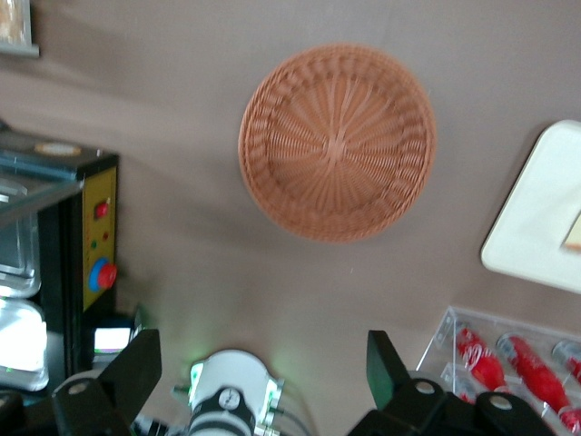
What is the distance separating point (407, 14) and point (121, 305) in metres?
0.73

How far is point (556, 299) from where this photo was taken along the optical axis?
0.66 meters

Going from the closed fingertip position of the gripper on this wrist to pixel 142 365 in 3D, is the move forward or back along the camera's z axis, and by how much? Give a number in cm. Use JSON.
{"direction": "back", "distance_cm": 3.3}

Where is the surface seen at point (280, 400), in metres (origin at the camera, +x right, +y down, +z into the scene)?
(-0.027, 0.397, 0.784)

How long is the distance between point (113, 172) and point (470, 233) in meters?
0.62

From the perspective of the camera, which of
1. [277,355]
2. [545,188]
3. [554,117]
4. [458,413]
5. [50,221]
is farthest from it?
[277,355]

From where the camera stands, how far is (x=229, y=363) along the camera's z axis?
70.4cm

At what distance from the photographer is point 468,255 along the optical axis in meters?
0.64

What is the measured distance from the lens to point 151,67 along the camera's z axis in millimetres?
548

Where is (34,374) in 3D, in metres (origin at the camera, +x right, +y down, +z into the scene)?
(-0.469, 0.276, 0.637)

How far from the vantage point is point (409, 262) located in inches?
25.49

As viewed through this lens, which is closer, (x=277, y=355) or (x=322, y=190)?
(x=322, y=190)

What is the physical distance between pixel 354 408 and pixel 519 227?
20.12 inches

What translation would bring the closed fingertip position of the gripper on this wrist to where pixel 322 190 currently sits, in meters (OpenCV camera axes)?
(0.062, -0.107, 0.427)

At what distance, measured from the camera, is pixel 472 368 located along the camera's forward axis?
23.14 inches

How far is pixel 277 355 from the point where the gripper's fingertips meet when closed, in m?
0.62

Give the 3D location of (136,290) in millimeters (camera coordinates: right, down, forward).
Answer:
(-311, 134, 698)

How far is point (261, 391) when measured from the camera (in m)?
0.70

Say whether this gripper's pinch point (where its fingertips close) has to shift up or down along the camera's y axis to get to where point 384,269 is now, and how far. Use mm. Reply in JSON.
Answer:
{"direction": "down", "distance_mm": 34}

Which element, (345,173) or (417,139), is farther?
(345,173)

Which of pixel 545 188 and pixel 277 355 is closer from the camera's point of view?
pixel 545 188

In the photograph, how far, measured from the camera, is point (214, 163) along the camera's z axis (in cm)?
59.9

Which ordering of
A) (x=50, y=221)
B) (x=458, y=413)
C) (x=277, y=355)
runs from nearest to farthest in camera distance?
(x=458, y=413), (x=50, y=221), (x=277, y=355)

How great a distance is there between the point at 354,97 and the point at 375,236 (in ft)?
0.79

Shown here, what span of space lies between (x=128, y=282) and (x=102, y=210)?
0.19m

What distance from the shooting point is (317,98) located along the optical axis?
1.783ft

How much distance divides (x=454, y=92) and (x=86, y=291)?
666 millimetres
